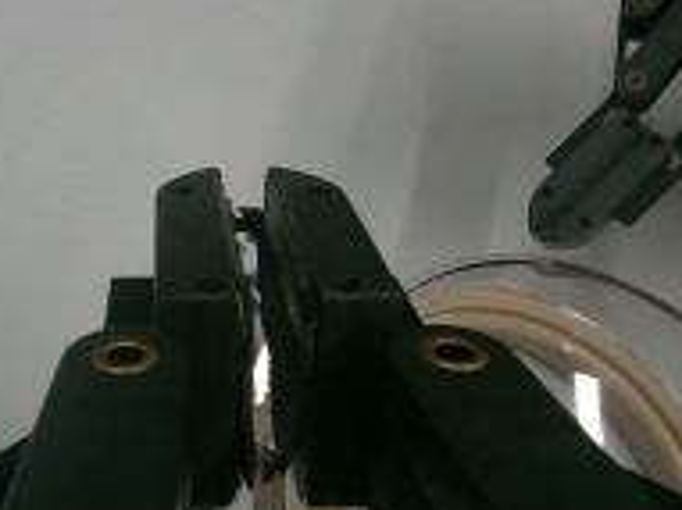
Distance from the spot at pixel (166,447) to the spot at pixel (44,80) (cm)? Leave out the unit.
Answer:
22.2
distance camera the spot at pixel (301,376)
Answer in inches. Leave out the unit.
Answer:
3.4
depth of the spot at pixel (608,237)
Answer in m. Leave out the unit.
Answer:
0.305
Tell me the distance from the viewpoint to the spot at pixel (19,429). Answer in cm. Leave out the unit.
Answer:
19.4
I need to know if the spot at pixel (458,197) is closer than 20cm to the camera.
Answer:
No.
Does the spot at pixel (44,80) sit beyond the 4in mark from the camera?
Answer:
Yes.
